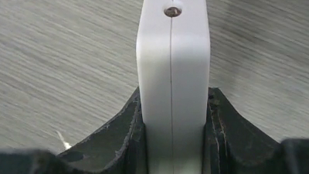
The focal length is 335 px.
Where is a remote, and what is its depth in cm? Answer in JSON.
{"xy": [172, 55], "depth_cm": 8.6}
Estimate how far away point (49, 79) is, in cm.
21.2
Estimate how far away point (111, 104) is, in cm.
20.6
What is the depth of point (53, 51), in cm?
20.2
